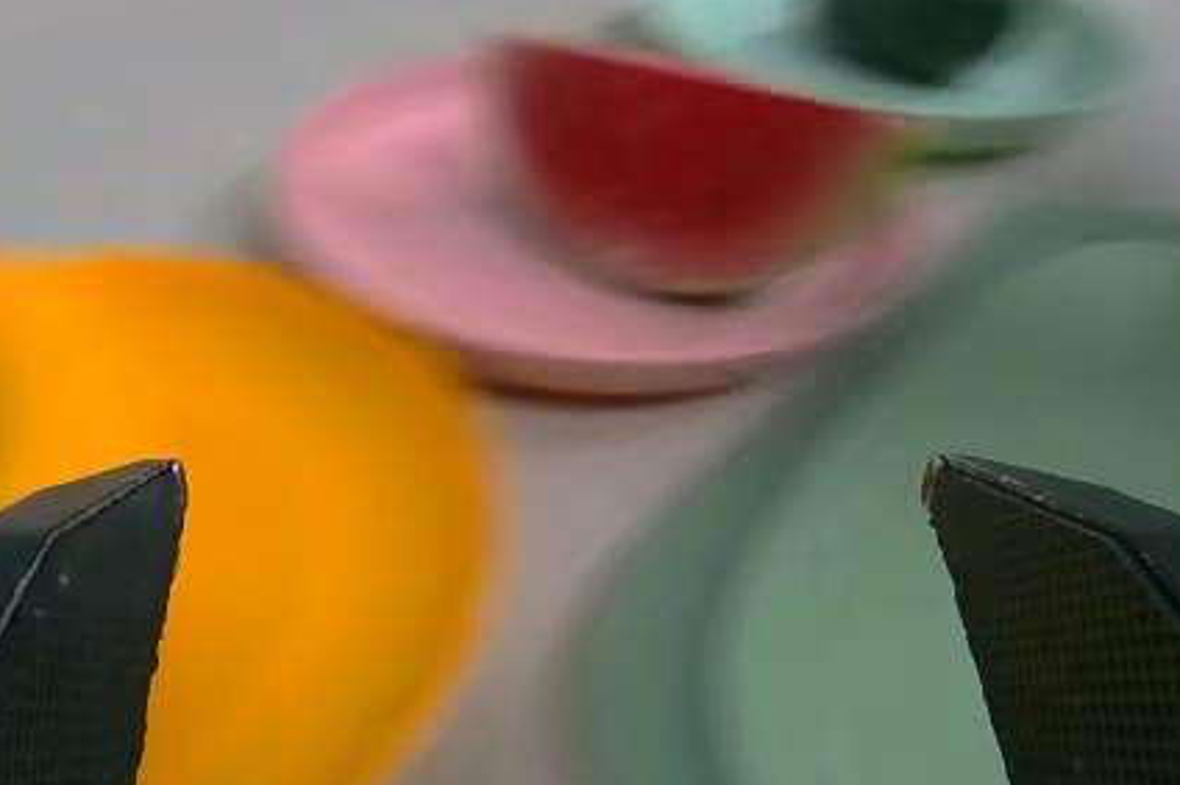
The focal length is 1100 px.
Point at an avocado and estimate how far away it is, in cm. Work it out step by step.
Location: (919, 6)
Edge pixels: (819, 11), (1017, 11)
Size in the image = 1017 − 819 = 198 px
True size ≈ 7.8 cm
Distance from the camera = focal length × true size / size in the image = 1100 × 7.8 / 198 = 43.3 cm
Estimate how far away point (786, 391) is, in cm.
27.6
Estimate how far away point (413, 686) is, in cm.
19.6
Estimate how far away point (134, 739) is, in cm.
8.8
